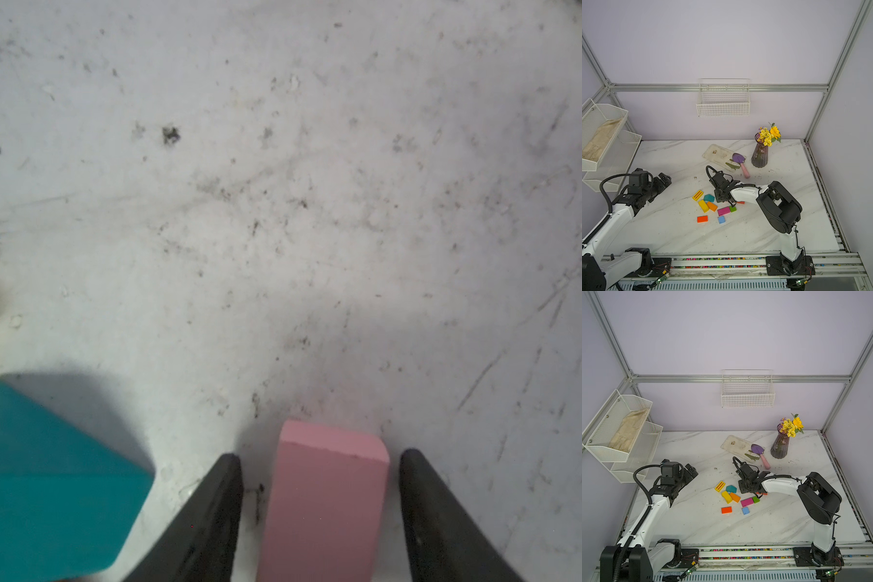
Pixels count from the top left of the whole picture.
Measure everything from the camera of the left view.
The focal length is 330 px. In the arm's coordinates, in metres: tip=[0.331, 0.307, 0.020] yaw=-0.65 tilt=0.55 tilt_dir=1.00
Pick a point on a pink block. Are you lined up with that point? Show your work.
Pink block: at (325, 503)
Spot straight below the gripper: (314, 468)
Error right in the picture ≈ 0.003 m
Error up in the picture ≈ -0.004 m
Picture right, in the arm's axes = (cos(yaw), sin(yaw)) = (cos(-0.65), sin(-0.65)) = (0.796, -0.605)
Picture up, in the arm's axes = (-sin(yaw), cos(yaw)) = (0.605, 0.796)
Move = error right × picture right + error up × picture up = 0.003 × (0.796, -0.605) + (-0.004) × (0.605, 0.796) = (0.000, -0.005) m
New position = tip + move = (0.331, 0.307) + (0.000, -0.005) = (0.331, 0.302) m
Length of the move = √(0.000² + (-0.005)²) = 0.005 m
Lined up (within 0.02 m)? 0.005 < 0.02, so yes
